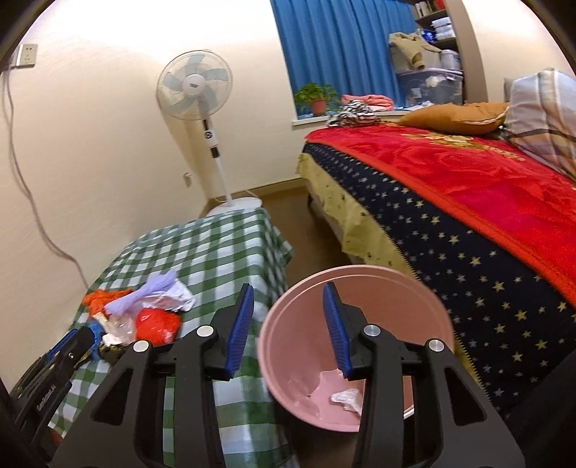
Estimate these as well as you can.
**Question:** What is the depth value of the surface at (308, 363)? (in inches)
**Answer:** 14.7 inches

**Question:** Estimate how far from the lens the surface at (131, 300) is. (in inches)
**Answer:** 10.4 inches

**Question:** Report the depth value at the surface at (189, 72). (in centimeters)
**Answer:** 87.1 centimeters

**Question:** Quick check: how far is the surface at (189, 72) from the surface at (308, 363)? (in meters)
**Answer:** 1.364 meters

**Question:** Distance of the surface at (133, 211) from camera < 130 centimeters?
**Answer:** Yes

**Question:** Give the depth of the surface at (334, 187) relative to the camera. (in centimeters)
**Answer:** 65.2 centimeters

